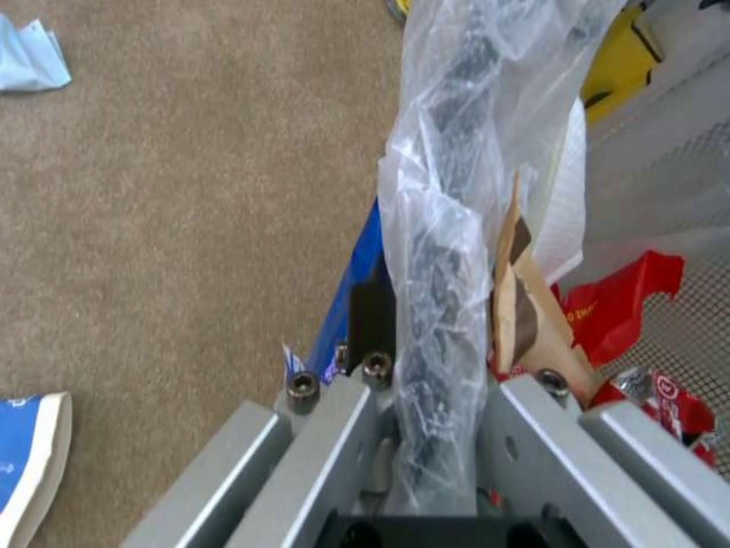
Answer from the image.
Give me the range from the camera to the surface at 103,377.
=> 40.4 centimeters
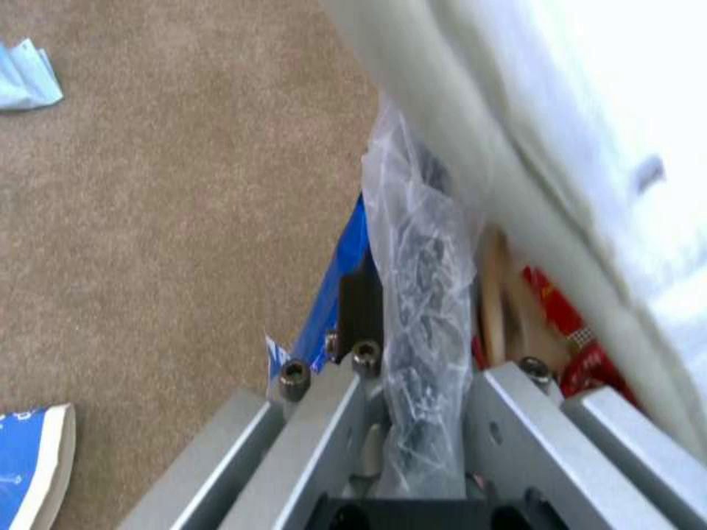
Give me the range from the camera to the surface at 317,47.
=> 58.6 centimeters
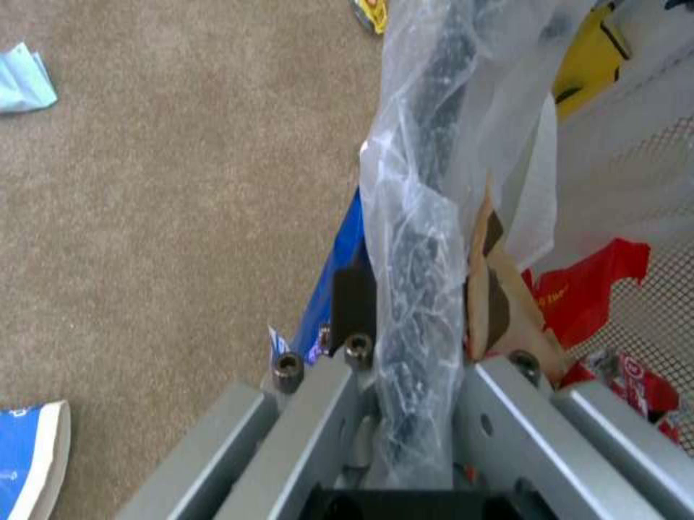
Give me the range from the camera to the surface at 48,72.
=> 53.8 centimeters
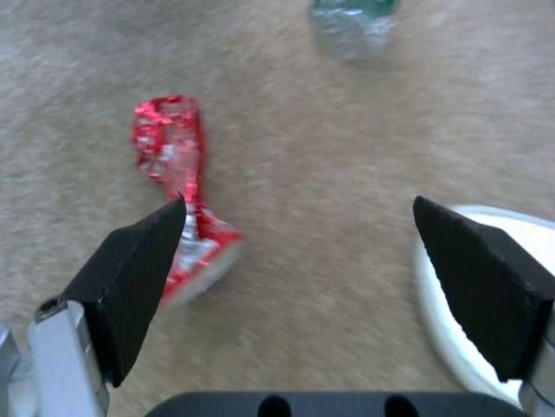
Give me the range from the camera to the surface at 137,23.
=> 27.1 centimeters
